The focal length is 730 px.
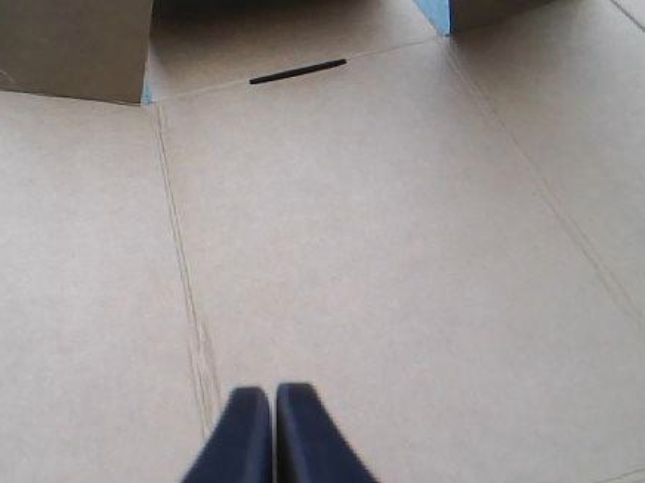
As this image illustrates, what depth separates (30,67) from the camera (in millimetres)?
405

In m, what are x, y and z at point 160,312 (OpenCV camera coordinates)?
(-0.075, 0.033, 0.332)

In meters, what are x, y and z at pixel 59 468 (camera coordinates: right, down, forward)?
(-0.103, 0.090, 0.281)

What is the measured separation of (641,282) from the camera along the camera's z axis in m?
0.327

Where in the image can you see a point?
(272, 409)

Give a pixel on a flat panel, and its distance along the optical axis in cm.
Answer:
(386,268), 34.1 cm

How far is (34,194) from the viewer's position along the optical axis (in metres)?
0.393

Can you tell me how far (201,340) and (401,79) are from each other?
0.209 metres

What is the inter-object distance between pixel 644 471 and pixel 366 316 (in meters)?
0.118

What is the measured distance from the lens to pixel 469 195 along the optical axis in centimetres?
36.9

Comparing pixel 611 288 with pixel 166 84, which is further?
pixel 166 84

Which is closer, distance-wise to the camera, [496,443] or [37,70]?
[496,443]

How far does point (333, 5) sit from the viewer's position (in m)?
0.500

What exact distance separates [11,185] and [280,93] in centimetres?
16.4

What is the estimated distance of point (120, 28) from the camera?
15.77 inches

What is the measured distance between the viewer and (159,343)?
31.9 cm

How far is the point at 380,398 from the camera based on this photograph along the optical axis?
0.296 metres

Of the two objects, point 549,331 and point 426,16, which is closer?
point 549,331

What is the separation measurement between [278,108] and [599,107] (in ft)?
0.571
